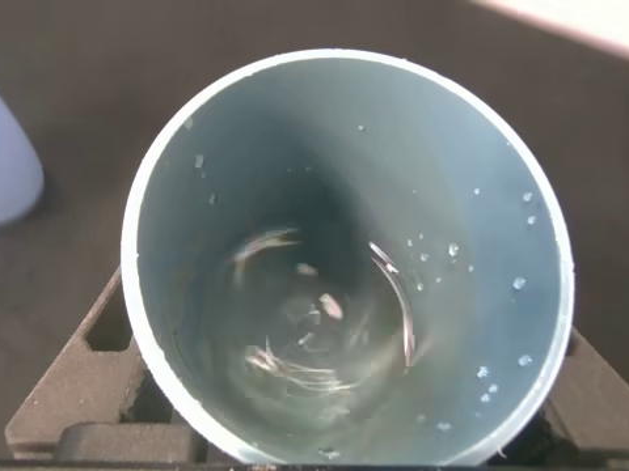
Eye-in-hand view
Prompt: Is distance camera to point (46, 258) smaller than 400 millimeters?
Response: yes

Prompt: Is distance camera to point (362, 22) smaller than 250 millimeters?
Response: no

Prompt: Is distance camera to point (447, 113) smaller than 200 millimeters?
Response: yes

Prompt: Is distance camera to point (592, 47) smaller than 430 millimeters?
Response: yes

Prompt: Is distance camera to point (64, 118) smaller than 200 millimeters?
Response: no

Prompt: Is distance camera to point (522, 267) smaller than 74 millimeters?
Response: no

